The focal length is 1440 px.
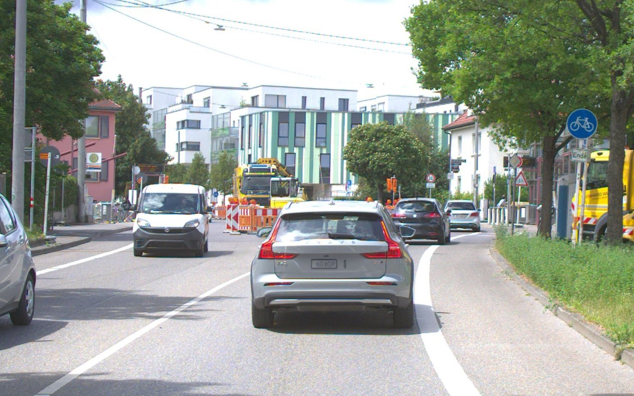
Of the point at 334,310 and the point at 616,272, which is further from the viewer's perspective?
the point at 616,272

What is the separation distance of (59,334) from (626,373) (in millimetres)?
6409

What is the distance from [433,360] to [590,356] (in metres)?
1.56

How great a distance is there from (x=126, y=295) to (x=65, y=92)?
32.9 meters

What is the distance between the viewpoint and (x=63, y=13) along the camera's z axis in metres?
48.6

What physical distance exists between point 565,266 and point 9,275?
857 centimetres

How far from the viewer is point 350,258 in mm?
15425

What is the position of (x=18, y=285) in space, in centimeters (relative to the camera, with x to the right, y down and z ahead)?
(-320, 94, 1538)

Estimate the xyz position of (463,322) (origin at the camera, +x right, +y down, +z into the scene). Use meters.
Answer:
(1.79, 1.52, 17.61)

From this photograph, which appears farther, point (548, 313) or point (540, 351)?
point (548, 313)

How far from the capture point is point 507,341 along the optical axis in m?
15.4

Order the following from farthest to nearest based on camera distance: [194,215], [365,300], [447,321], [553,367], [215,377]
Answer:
[194,215], [447,321], [365,300], [553,367], [215,377]

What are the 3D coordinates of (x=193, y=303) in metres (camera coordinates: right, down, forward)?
(-1.75, 1.48, 20.32)

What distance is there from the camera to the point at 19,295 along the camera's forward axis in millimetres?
15478

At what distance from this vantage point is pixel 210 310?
19306 millimetres

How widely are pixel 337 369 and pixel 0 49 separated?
44091 mm

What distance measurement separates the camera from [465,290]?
23285mm

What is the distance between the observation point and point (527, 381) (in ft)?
39.8

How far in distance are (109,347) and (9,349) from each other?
3.24 feet

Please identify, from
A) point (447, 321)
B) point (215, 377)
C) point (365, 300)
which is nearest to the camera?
point (215, 377)

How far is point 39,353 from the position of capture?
13.9m

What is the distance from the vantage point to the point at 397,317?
1623cm
